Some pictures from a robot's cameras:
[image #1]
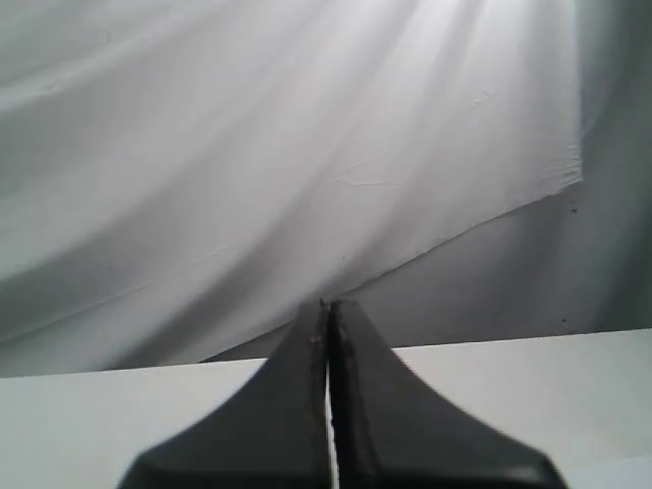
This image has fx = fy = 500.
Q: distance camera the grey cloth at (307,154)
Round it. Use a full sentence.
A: The grey cloth at (307,154) lies at roughly 93 centimeters from the camera.
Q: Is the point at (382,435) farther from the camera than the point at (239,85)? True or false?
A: False
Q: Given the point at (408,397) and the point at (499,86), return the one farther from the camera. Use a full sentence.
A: Of the point at (408,397) and the point at (499,86), the one sitting further away is the point at (499,86).
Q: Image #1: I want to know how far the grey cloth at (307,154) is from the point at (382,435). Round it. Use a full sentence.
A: The actual distance between the grey cloth at (307,154) and the point at (382,435) is close to 88 centimeters.
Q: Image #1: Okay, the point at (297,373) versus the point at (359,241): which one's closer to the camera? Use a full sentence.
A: Checking the point at (297,373) against the point at (359,241), the one with less depth is the point at (297,373).
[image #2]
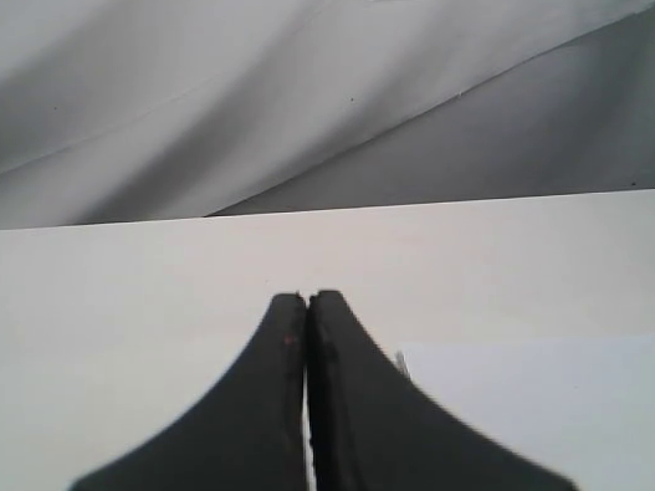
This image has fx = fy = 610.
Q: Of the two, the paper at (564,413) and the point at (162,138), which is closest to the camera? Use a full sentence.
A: Between the paper at (564,413) and the point at (162,138), the one more in the foreground is the paper at (564,413).
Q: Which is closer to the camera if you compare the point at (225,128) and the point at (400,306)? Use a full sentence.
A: From the camera's viewpoint, the closer of the point at (225,128) and the point at (400,306) is the point at (400,306).
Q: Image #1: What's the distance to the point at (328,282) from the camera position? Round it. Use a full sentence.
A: The depth of the point at (328,282) is 101 centimeters.
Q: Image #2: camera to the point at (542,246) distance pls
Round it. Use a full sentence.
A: From where the picture was taken, the point at (542,246) is about 65 centimeters away.
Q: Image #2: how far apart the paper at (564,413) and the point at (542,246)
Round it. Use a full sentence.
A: The vector from the paper at (564,413) to the point at (542,246) has a length of 26 centimeters.
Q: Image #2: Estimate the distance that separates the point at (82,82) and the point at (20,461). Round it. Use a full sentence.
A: The estimated distance from the point at (20,461) to the point at (82,82) is 59 centimeters.
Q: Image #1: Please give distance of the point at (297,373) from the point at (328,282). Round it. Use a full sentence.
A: The straight-line distance between the point at (297,373) and the point at (328,282) is 94 centimeters.
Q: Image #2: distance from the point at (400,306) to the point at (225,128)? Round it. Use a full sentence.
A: The distance from the point at (400,306) to the point at (225,128) is 48 centimeters.
